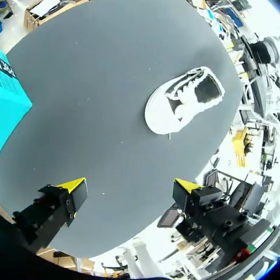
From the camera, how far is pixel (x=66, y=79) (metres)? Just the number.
0.203
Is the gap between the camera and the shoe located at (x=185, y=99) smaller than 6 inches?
no
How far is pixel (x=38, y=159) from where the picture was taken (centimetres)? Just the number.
20.1
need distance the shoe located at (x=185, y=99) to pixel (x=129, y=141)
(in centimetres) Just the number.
15.2
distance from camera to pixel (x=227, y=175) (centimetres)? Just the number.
140.5
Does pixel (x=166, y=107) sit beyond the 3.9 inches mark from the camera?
yes
